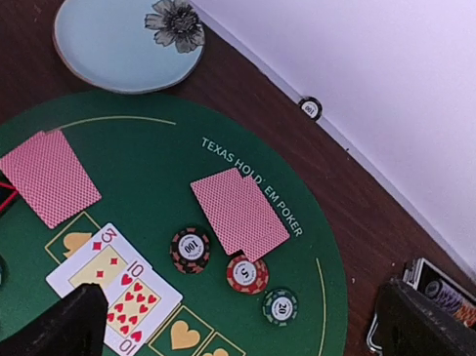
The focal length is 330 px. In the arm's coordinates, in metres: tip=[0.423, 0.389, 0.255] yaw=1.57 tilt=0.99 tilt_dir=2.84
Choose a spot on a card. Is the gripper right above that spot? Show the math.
Card: at (142, 300)
Where the gripper would land: (141, 299)
Error right in the image ≈ 0.000 m
Error up in the image ≈ -0.001 m
Image right, in the arm's axes = (cos(yaw), sin(yaw)) = (cos(1.57), sin(1.57)) = (0.001, 1.000)
Image up, in the arm's axes = (-sin(yaw), cos(yaw)) = (-1.000, 0.001)
Move = error right * image right + error up * image up = 0.000 * (0.001, 1.000) + (-0.001) * (-1.000, 0.001) = (0.001, 0.000) m
Target = tip + move = (0.423, 0.389) + (0.001, 0.000) = (0.424, 0.389) m
Distance to move = sqrt(0.001^2 + 0.000^2) = 0.001 m
Lined up (within 0.02 m)? 0.001 < 0.02, so yes
